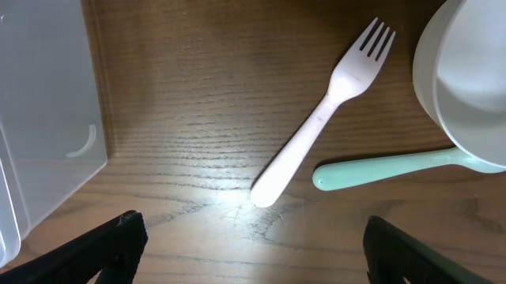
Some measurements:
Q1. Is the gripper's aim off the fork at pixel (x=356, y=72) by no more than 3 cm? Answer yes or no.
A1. No.

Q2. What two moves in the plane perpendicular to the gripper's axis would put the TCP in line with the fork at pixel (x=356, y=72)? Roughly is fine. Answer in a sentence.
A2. To line the gripper up with the fork at pixel (x=356, y=72) in its own frame, it should move 7 cm right and 4 cm up.

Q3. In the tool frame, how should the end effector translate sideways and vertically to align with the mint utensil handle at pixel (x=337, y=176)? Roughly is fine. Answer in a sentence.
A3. To line the gripper up with the mint utensil handle at pixel (x=337, y=176) in its own frame, it should move 7 cm right and 4 cm down.

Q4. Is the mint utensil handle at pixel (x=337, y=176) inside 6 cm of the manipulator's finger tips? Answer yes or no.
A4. No.

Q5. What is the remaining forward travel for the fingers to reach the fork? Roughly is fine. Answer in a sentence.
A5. The forward offset of the fork from the gripper's fingertips along the approach axis is 10 cm.

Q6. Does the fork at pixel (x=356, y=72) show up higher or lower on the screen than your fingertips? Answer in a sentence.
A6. The fork at pixel (x=356, y=72) is higher in the frame.

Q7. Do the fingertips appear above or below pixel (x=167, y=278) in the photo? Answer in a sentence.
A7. The fingertips appear above pixel (x=167, y=278) in the photo.

